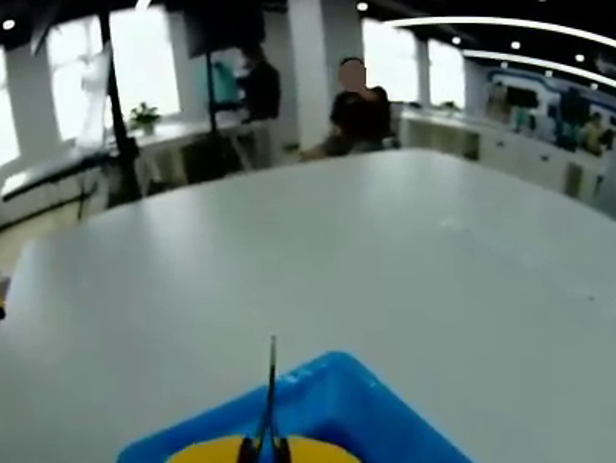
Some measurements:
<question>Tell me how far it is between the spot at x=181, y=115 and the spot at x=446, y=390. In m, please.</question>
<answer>4.166 m.</answer>
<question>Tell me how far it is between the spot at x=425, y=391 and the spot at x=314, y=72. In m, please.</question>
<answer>3.750 m.</answer>
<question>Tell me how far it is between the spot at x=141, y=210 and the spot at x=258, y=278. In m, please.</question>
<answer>0.343 m.</answer>
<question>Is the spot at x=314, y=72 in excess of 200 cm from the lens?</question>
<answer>Yes.</answer>
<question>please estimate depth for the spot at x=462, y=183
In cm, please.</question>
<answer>69.2 cm.</answer>
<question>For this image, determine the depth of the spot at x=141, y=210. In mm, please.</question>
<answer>544 mm.</answer>
